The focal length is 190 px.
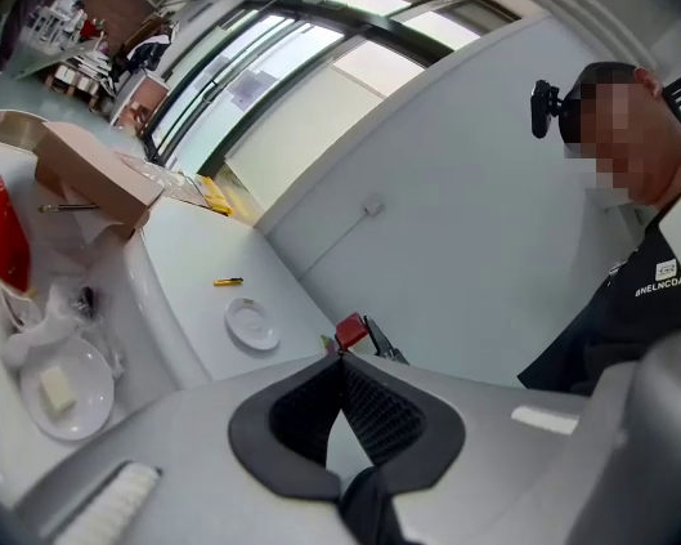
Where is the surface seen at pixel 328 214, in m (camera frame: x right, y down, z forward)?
(-0.056, -0.280, 0.911)

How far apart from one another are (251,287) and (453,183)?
0.967m

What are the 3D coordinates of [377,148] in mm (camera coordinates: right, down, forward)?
(186, -608, 845)

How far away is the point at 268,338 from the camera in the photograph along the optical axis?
1.480ft

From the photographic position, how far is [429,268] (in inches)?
33.42

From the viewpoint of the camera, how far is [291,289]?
0.781 meters

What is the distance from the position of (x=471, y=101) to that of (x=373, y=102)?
0.684 metres

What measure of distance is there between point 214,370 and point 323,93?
5.938 ft

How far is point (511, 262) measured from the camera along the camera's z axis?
768mm

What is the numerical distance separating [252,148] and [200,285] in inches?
56.26

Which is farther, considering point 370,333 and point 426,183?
point 426,183

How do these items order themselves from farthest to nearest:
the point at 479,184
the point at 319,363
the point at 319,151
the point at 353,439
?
1. the point at 319,151
2. the point at 479,184
3. the point at 353,439
4. the point at 319,363

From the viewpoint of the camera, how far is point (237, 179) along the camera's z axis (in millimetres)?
1394

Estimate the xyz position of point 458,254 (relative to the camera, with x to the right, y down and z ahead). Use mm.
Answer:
(548, -79, 819)

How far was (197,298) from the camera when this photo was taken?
362mm

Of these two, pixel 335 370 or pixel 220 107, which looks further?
pixel 220 107

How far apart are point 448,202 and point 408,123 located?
0.464 meters

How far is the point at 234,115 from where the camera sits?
1.304 meters

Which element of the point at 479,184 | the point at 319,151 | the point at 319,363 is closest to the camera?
the point at 319,363

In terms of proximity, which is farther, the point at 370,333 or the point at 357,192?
the point at 357,192

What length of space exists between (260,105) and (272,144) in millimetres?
413

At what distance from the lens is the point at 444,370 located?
860mm

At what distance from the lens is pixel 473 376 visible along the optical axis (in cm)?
83.3
